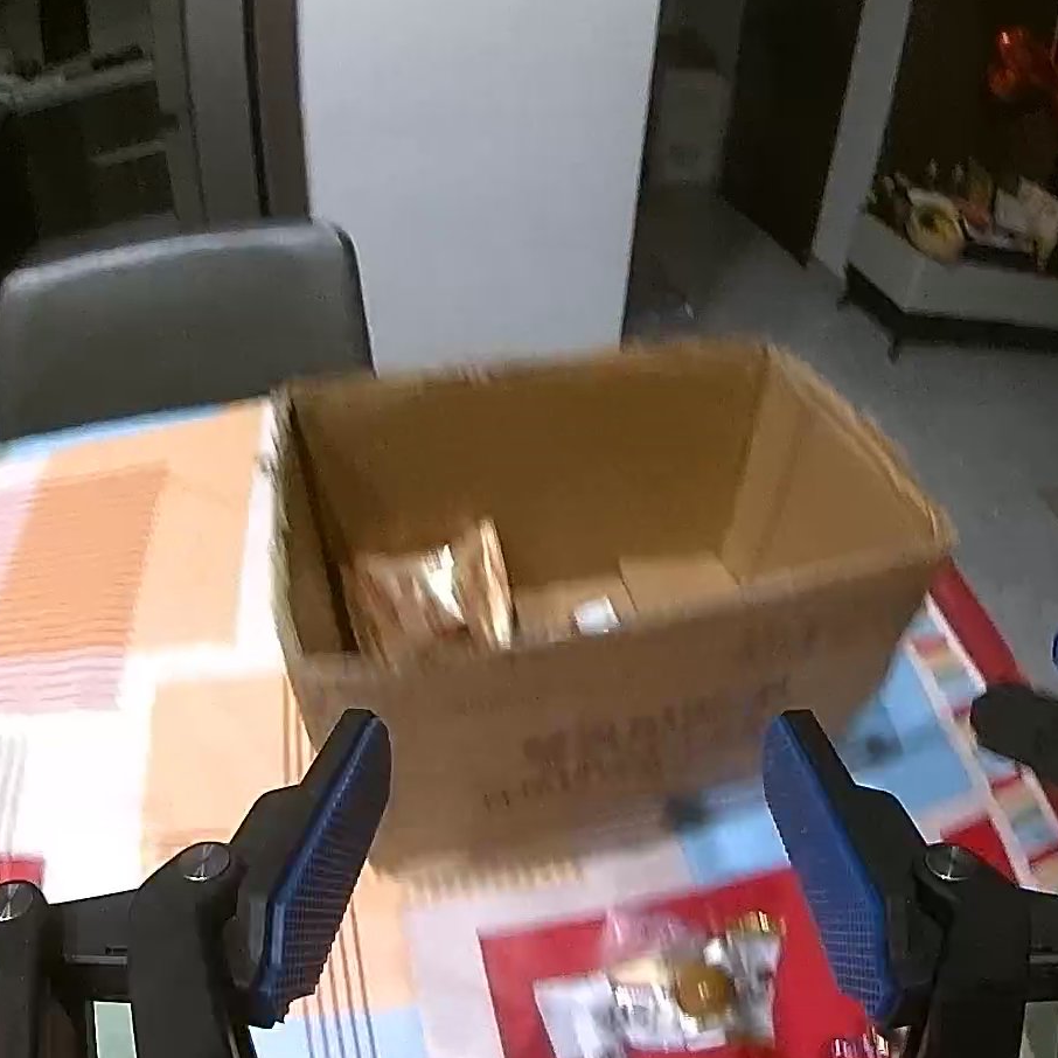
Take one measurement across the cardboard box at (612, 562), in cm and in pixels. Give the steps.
Real span ≈ 21.1 cm
Opposite edges: (591, 358), (639, 821)
Span in the image = √((639 − 591)² + (821 − 358)²) = 465 px
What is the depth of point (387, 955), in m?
0.260
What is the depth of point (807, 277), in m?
2.540
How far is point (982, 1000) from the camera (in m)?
0.055
